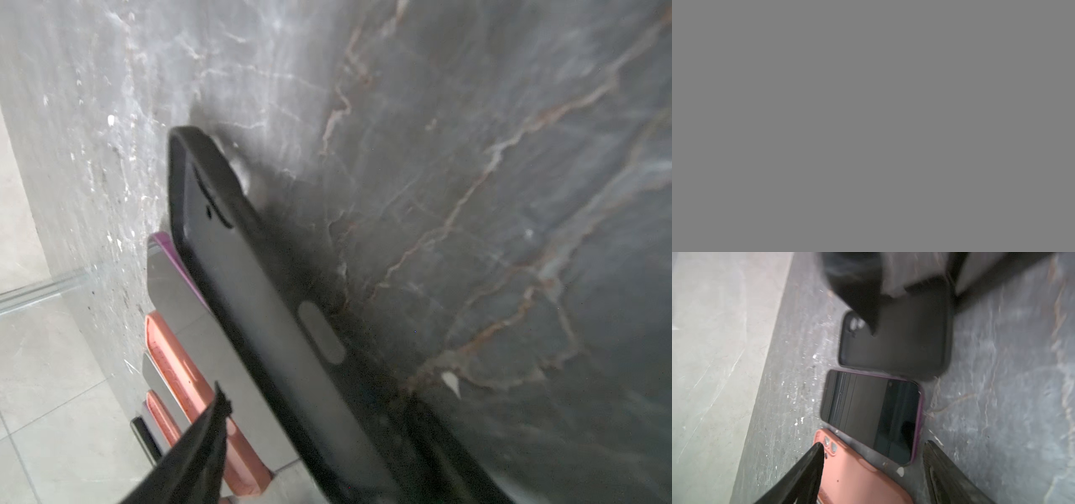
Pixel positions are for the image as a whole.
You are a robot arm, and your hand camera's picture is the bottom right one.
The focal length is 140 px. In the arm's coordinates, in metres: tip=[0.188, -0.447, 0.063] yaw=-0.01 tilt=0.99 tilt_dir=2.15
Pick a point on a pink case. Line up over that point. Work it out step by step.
Pink case: at (857, 477)
Going straight down, the gripper lands at: (903, 443)
Error right in the image ≈ -0.061 m
Error up in the image ≈ -0.038 m
Image right, in the arm's axes = (cos(yaw), sin(yaw)) = (cos(-0.01), sin(-0.01)) = (1.000, -0.010)
Image up, in the arm's axes = (-sin(yaw), cos(yaw)) = (0.010, 1.000)
Move = error right * image right + error up * image up = -0.061 * (1.000, -0.010) + (-0.038) * (0.010, 1.000) = (-0.061, -0.037) m
New position = tip + move = (0.188, -0.447) + (-0.061, -0.037) = (0.127, -0.484) m
Length of the move = sqrt((-0.061)^2 + (-0.037)^2) = 0.071 m
Lined up before moving (within 0.02 m)? 0.071 >= 0.02, so no
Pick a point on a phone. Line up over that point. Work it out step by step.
Phone: at (872, 415)
Going straight down, the gripper lands at: (903, 443)
Error right in the image ≈ -0.037 m
Error up in the image ≈ 0.024 m
Image right, in the arm's axes = (cos(yaw), sin(yaw)) = (cos(-0.01), sin(-0.01)) = (1.000, -0.010)
Image up, in the arm's axes = (-sin(yaw), cos(yaw)) = (0.010, 1.000)
Move = error right * image right + error up * image up = -0.037 * (1.000, -0.010) + 0.024 * (0.010, 1.000) = (-0.037, 0.024) m
New position = tip + move = (0.188, -0.447) + (-0.037, 0.024) = (0.151, -0.423) m
Length of the move = sqrt((-0.037)^2 + 0.024^2) = 0.044 m
Lined up before moving (within 0.02 m)? 0.044 >= 0.02, so no
